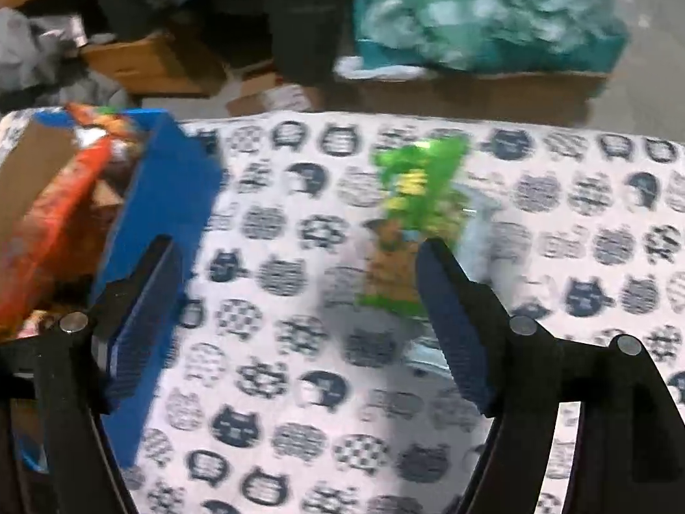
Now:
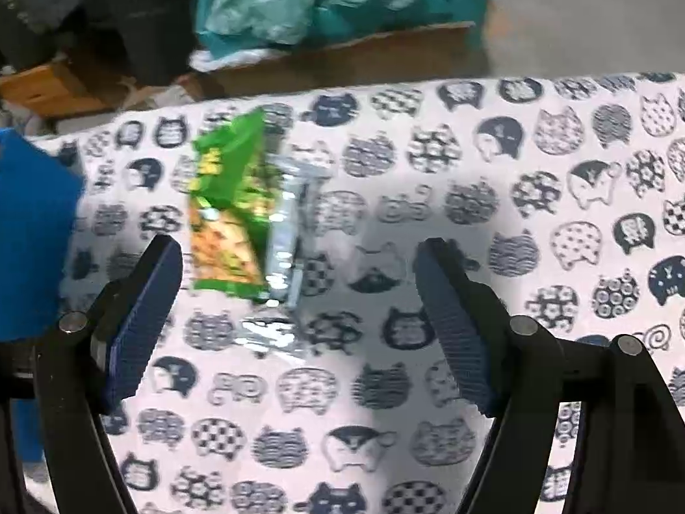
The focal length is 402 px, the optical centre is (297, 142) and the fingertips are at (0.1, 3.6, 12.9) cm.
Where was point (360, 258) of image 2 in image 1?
[522, 287]
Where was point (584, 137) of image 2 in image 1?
out of view
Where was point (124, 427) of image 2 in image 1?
[253, 440]
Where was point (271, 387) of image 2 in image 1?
[426, 405]
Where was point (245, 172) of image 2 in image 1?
[438, 196]
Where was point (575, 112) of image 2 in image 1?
out of view
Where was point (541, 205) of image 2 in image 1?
[664, 255]
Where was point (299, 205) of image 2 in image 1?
[475, 232]
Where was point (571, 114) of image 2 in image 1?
out of view
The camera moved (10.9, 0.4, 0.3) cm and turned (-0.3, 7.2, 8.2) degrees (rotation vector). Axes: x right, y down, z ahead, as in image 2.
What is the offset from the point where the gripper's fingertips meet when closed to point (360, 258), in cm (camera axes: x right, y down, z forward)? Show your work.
Same point in image 1: (522, 287)
Lens distortion: too large to triangulate
Estimated depth: about 28.4 cm
Right of the camera: about 4.7 cm
Down from the camera: about 8.5 cm
Offset = (right, down, depth) - fingertips = (4.7, 8.5, 28.4) - (0.1, 3.6, 12.9) = (4.6, 4.9, 15.5) cm
Would the fingertips close on that exact spot? no
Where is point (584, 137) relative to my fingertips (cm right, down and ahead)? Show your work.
Same point in image 1: out of view, so can't triangulate
Estimated depth: about 25.4 cm
Right of the camera: about 22.4 cm
Down from the camera: about -0.4 cm
Offset = (right, down, depth) - fingertips = (22.4, -0.4, 25.4) - (0.1, 3.6, 12.9) = (22.3, -4.0, 12.5) cm
Would the fingertips close on that exact spot? no
